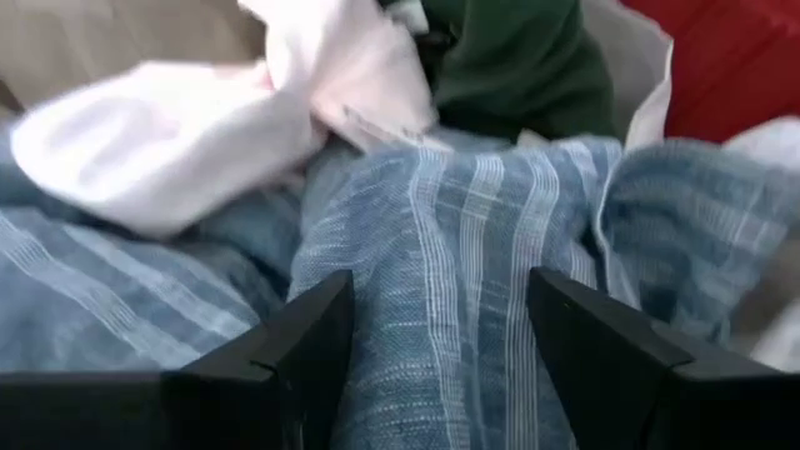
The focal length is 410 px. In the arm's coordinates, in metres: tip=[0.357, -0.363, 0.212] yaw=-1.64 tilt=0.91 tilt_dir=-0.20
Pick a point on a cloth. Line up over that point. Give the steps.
Cloth: at (513, 58)
Going straight down, the gripper lands at: (438, 295)
Offset right in the image ≈ 0.050 m
Offset up in the image ≈ 0.136 m
Image right, in the arm's axes = (cos(yaw), sin(yaw)) = (cos(-1.64), sin(-1.64)) = (-0.069, -0.998)
Image up, in the arm's axes = (-sin(yaw), cos(yaw)) = (0.998, -0.069)
Move = offset right * image right + offset up * image up = 0.050 * (-0.069, -0.998) + 0.136 * (0.998, -0.069) = (0.132, -0.059) m
New position = tip + move = (0.357, -0.363) + (0.132, -0.059) = (0.489, -0.422) m
Distance to move = sqrt(0.132^2 + (-0.059)^2) = 0.145 m
Lined up already (within 0.02 m)? 0.145 >= 0.02, so no
